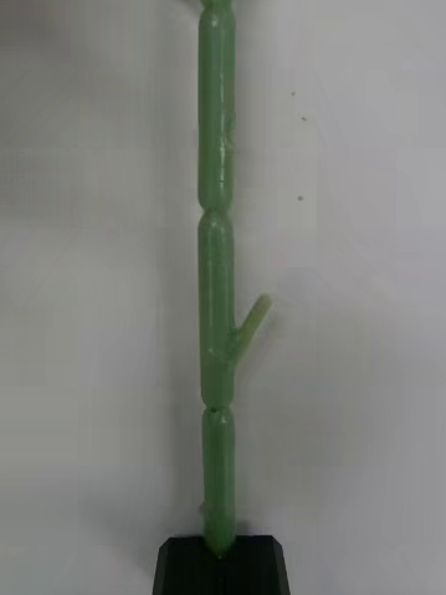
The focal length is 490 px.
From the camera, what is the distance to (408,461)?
97 millimetres

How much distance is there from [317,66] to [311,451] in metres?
0.070

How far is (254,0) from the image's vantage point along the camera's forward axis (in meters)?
0.077

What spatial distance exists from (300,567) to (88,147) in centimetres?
9.3

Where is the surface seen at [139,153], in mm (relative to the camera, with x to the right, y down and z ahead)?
(-14, -24, 81)

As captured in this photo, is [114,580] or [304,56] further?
[114,580]

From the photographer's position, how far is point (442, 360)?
9.3 cm

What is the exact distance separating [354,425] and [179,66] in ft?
0.236

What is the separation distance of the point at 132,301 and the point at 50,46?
0.141ft

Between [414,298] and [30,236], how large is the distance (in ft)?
0.227

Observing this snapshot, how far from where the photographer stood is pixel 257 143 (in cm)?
8.2

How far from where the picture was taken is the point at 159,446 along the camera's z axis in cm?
9.4

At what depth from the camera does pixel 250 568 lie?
8.7 centimetres

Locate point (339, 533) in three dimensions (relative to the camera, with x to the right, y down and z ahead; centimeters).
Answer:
(2.4, 4.9, 10.0)

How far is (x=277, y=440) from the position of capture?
9.5 centimetres

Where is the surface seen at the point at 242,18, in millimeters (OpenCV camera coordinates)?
(3, -44, 77)

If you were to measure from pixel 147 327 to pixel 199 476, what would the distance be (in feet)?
0.106

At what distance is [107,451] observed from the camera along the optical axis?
0.306 ft

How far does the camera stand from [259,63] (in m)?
0.079
